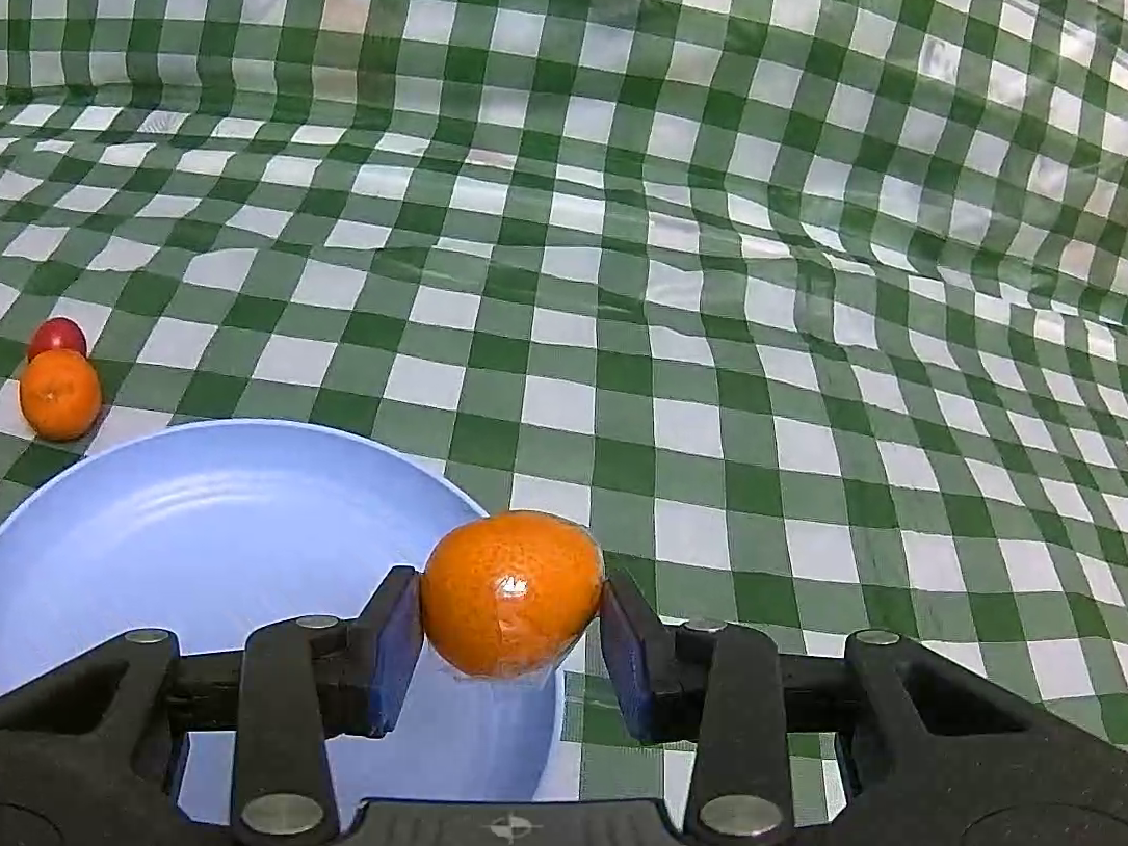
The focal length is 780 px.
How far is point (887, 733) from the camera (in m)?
0.067
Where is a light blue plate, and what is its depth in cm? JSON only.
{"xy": [210, 533], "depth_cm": 26.9}
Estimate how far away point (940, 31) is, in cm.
45.9
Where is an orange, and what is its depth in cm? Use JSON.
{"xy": [510, 584], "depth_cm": 13.3}
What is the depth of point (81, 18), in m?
0.479
